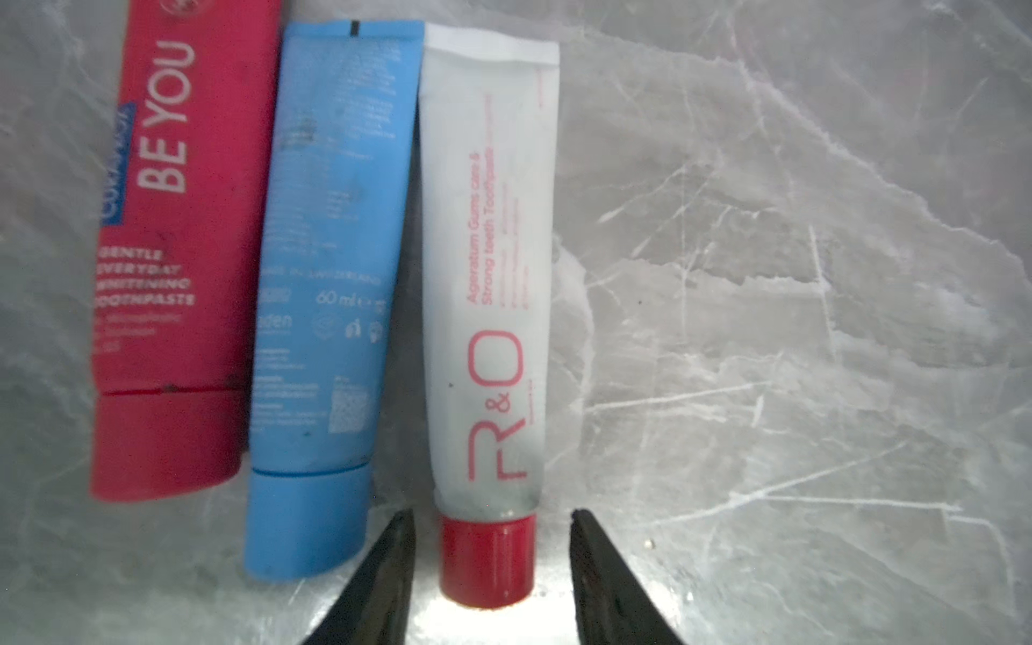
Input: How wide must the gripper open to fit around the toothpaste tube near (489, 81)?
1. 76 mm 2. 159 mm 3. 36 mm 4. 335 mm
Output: 3. 36 mm
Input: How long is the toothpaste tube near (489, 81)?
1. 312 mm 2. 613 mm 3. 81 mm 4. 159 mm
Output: 4. 159 mm
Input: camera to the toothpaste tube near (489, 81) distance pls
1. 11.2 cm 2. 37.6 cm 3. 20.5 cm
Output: 1. 11.2 cm
